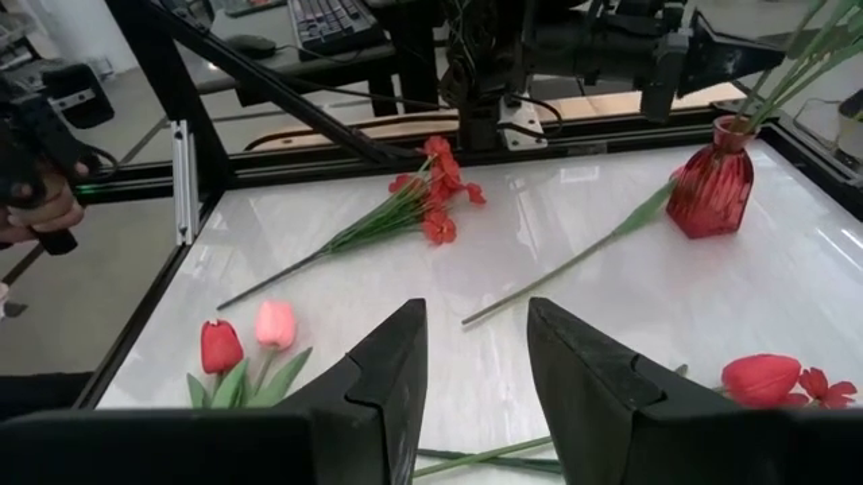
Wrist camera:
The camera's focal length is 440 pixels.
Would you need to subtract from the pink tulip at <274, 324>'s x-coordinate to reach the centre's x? no
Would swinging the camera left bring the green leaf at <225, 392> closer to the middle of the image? yes
